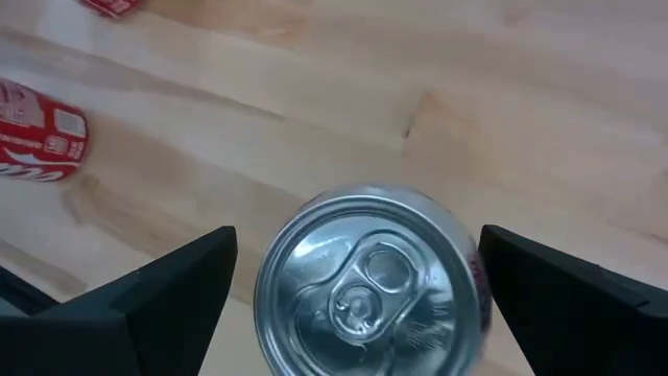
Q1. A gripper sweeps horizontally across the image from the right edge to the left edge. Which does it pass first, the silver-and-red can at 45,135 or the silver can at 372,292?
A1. the silver can

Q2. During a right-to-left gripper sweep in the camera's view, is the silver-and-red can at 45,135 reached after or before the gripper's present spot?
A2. after

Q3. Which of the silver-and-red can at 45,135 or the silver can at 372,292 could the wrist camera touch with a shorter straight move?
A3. the silver can

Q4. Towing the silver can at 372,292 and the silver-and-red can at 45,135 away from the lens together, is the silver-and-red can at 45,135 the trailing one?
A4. no

